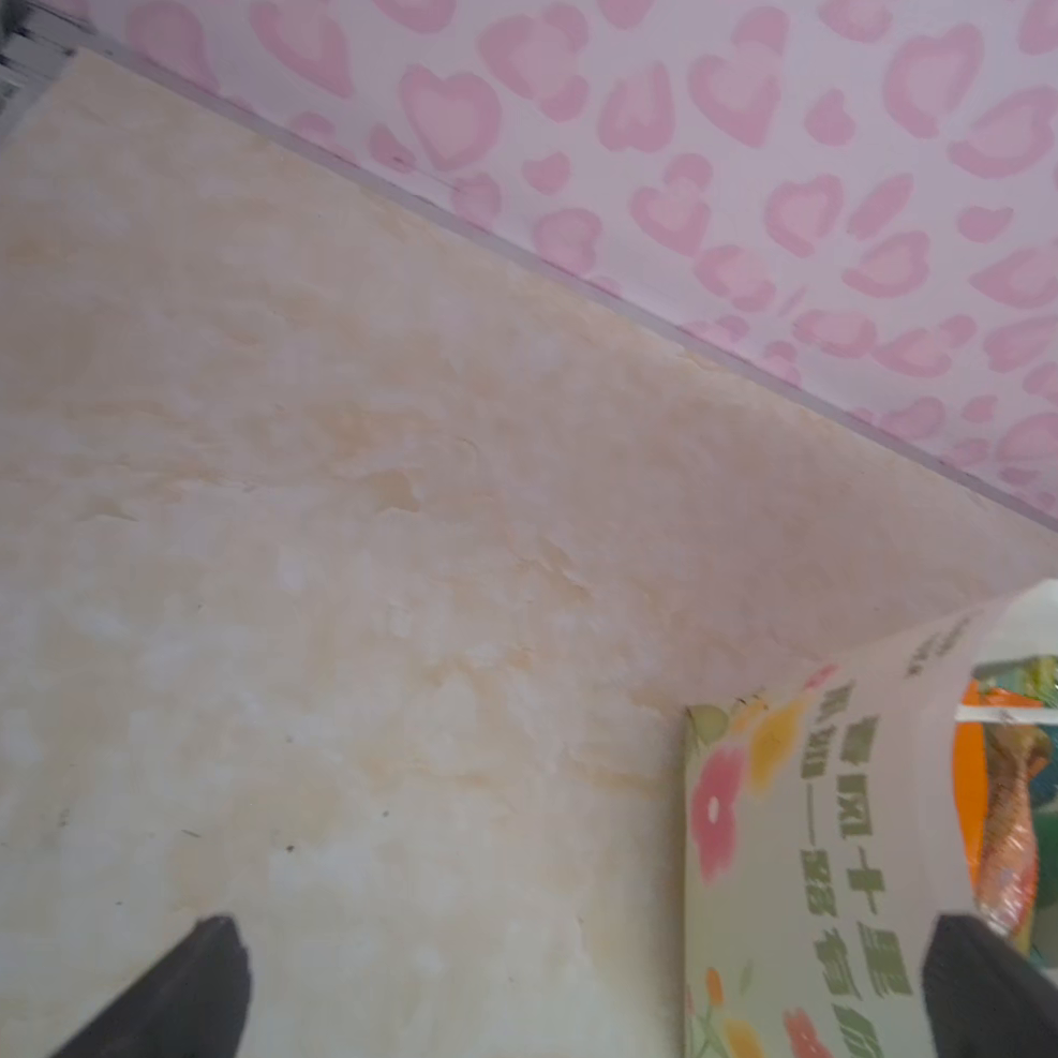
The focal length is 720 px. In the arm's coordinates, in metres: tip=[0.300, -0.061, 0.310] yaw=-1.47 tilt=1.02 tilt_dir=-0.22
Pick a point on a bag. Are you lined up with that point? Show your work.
Bag: at (806, 907)
Where the gripper would land if lowered vertically: (284, 954)
Error right in the image ≈ 0.162 m
Error up in the image ≈ 0.013 m
Image right, in the arm's axes = (cos(yaw), sin(yaw)) = (cos(-1.47), sin(-1.47)) = (0.101, -0.995)
Image up, in the arm's axes = (-sin(yaw), cos(yaw)) = (0.995, 0.101)
Move = error right × image right + error up × image up = 0.162 × (0.101, -0.995) + 0.013 × (0.995, 0.101) = (0.029, -0.160) m
New position = tip + move = (0.300, -0.061) + (0.029, -0.160) = (0.329, -0.221) m
Length of the move = √(0.029² + (-0.160)²) = 0.163 m
Lined up (within 0.02 m)? 0.163 ≥ 0.02, so no
